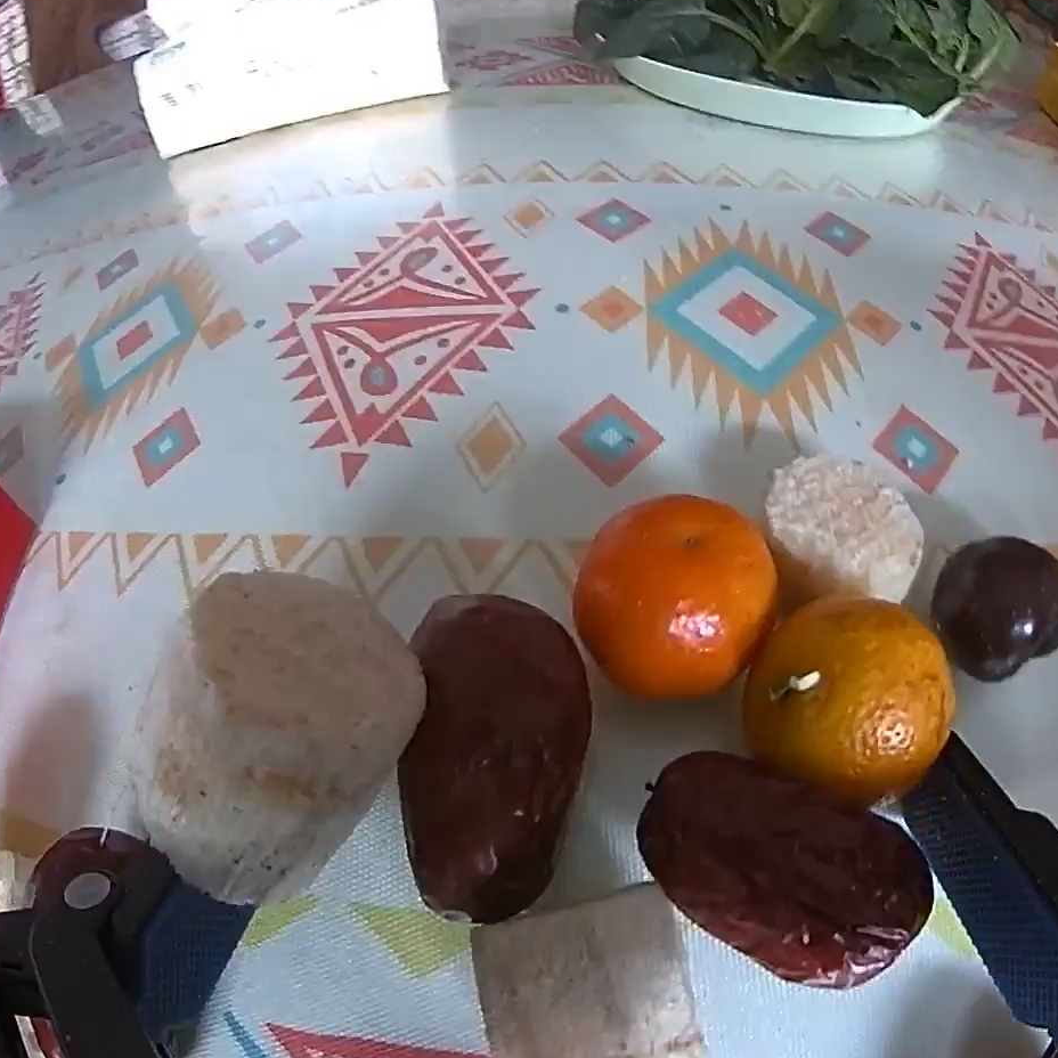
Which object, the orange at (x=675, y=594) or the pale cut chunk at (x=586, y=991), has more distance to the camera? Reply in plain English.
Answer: The orange.
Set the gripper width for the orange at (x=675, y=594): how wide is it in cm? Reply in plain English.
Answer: Something like 3.2cm.
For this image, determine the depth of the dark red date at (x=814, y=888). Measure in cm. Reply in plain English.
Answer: The dark red date at (x=814, y=888) sits about 7.9cm away.
